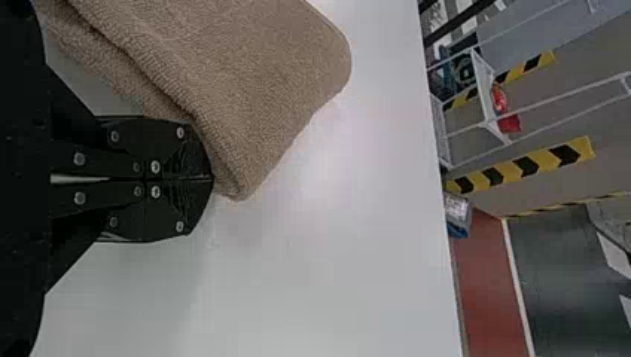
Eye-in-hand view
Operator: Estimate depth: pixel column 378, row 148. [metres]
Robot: 0.366 metres
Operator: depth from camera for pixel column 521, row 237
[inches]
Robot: 115.3 inches
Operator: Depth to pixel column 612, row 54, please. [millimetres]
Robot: 1660 millimetres
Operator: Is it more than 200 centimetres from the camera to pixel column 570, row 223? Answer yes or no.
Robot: yes
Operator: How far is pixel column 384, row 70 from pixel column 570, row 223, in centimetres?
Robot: 500.5 centimetres
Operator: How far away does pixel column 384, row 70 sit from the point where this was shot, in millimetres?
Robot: 429 millimetres
